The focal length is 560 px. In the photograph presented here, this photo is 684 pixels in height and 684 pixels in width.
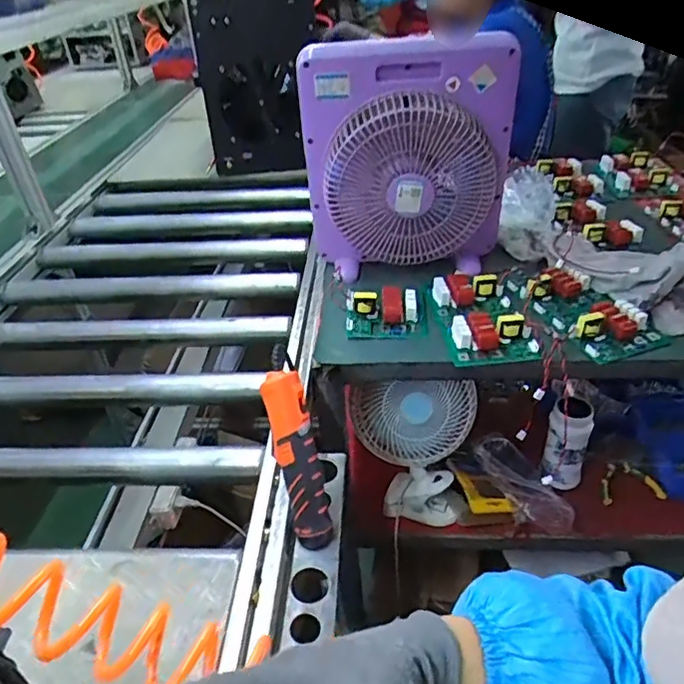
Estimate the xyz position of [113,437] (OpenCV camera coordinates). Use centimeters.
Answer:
(-66.5, 27.7, 163.0)

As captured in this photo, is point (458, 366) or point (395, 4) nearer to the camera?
point (458, 366)

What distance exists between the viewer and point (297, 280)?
41.22 inches

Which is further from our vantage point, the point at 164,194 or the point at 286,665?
the point at 164,194

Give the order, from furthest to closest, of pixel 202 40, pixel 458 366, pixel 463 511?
pixel 202 40
pixel 463 511
pixel 458 366

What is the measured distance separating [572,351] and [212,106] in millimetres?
1009

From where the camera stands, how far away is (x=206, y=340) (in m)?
0.943

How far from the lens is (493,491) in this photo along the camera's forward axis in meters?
0.995

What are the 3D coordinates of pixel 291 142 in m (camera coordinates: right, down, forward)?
(-0.119, -0.472, 1.326)

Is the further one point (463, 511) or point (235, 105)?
point (235, 105)

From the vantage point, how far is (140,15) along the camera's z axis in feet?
7.944

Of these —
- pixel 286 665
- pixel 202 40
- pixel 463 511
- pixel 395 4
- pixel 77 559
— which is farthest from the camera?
pixel 395 4

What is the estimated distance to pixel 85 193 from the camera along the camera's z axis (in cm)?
143.3

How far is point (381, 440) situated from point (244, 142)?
80.7 cm

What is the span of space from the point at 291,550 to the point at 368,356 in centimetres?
28.0

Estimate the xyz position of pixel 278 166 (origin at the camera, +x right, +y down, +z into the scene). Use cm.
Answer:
(-15.3, -42.5, 135.5)

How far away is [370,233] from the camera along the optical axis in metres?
0.865

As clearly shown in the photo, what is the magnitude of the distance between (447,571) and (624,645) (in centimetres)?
75.6

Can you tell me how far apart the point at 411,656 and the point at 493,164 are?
665 mm

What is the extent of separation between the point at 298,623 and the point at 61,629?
0.739ft

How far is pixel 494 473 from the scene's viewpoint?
1013 millimetres

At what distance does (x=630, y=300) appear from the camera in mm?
800

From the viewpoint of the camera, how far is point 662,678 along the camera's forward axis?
307mm
